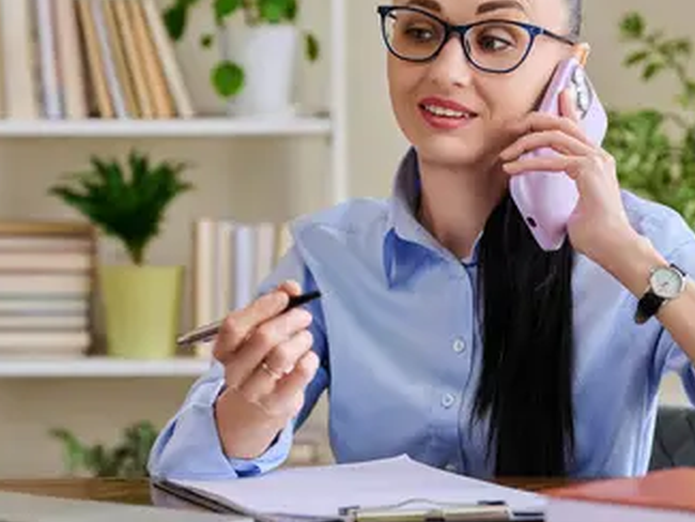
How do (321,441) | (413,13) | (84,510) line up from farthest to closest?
(321,441)
(413,13)
(84,510)

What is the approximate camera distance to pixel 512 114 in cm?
177

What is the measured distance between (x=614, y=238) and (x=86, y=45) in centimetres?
168

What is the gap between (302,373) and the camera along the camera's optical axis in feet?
4.69

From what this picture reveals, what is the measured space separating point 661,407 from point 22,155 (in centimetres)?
168

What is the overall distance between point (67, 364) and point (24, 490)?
64.0 inches

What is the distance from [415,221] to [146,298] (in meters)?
1.33

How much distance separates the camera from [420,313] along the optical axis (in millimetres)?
1820

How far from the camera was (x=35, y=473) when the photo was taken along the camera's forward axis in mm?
3337

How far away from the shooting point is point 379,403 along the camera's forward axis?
181 centimetres

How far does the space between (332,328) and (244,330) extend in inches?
19.1

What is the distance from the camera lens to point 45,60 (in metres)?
3.10

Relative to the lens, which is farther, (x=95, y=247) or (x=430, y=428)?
(x=95, y=247)

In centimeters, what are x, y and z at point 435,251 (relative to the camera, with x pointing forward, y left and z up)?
(182, -9, 1)

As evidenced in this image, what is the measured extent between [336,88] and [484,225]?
53.0 inches

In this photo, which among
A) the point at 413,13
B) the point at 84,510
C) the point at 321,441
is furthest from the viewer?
the point at 321,441

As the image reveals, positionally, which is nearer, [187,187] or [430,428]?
[430,428]

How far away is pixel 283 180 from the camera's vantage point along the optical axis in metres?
3.39

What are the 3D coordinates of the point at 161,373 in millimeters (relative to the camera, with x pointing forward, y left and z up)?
(3086, 327, -197)

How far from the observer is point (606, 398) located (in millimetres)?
1782

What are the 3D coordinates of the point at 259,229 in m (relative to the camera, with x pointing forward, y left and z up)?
(3.16, 0.16, 0.06)

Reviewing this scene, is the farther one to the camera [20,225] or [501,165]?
[20,225]

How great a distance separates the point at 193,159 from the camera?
3386mm
